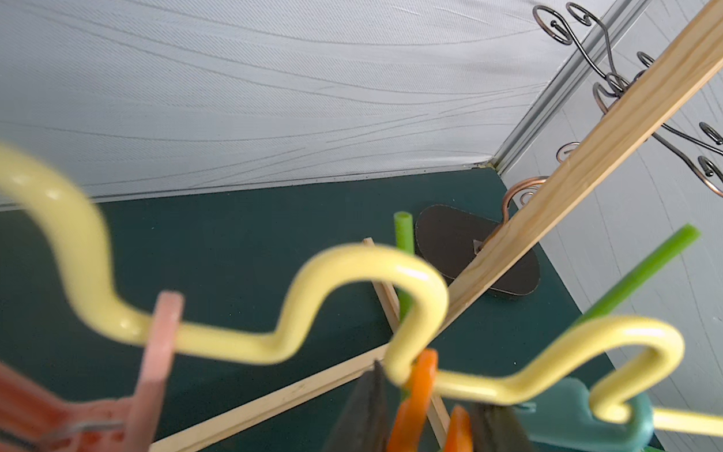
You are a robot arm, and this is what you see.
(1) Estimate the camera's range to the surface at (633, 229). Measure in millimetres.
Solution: 536 millimetres or so.
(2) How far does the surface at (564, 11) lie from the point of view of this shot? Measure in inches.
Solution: The depth is 17.5 inches.
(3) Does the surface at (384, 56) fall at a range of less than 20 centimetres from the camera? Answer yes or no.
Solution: no
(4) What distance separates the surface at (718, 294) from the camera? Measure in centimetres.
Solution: It's about 45.0 centimetres away.
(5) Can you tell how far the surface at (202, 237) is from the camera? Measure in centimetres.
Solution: Roughly 47.8 centimetres.
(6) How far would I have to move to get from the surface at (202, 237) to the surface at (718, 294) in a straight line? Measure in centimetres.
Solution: 65.2 centimetres or so.
